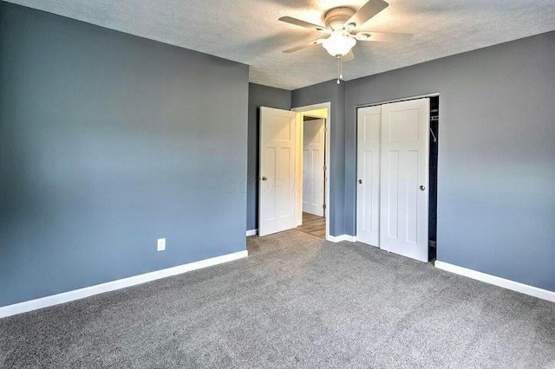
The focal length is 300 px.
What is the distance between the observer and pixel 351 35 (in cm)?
239

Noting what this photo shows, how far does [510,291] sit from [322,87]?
3.45 meters

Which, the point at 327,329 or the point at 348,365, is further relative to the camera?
the point at 327,329

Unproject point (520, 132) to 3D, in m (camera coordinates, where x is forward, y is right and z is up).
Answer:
(2.90, 2.37, 0.50)

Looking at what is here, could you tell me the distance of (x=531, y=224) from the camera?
2.87 metres

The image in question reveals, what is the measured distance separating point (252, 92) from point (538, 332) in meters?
4.25

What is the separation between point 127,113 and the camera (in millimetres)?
2896

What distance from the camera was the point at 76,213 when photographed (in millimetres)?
2652

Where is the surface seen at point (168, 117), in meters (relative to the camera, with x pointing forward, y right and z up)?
(3.15, -1.15, 0.71)

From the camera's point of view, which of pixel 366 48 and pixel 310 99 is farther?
pixel 310 99

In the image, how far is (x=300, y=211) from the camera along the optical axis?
5602 millimetres

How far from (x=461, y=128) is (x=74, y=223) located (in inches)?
158

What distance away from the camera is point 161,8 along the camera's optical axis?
2.34 m

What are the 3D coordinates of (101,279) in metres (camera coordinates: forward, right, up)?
(2.80, -1.65, -0.89)

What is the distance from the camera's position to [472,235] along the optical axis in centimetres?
327

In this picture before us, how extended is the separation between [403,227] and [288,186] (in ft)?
6.44

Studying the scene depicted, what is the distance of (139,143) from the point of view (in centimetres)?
297

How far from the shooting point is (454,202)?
3.40 meters

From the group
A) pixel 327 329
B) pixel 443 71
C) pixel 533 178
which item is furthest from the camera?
pixel 443 71

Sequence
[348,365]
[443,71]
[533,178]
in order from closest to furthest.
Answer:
1. [348,365]
2. [533,178]
3. [443,71]

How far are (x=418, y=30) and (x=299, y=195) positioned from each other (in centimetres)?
339

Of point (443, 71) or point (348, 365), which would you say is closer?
point (348, 365)

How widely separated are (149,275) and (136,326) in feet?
2.88
